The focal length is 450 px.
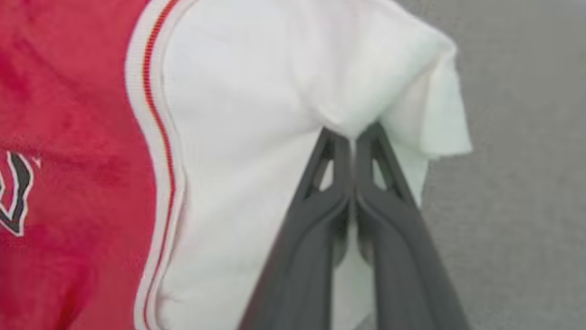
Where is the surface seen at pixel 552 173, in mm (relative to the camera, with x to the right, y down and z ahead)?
(170, 7, 275)

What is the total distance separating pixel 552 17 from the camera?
29.4 centimetres

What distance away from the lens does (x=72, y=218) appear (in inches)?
9.45

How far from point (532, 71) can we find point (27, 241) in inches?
12.48

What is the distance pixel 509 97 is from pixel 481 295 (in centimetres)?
12.7

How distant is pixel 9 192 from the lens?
0.24m

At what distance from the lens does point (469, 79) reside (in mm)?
275

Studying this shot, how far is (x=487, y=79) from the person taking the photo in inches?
10.93

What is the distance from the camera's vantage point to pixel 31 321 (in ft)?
0.77

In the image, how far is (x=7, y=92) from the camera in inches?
9.44

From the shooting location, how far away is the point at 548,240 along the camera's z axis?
0.27m

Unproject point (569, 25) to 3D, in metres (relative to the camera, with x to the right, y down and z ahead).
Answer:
(0.204, -0.102, 0.295)

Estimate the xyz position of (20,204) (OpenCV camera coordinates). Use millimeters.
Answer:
(-138, 19, 242)

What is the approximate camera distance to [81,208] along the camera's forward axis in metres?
0.24

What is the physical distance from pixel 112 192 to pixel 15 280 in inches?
2.48

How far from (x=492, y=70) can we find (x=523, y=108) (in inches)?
1.31
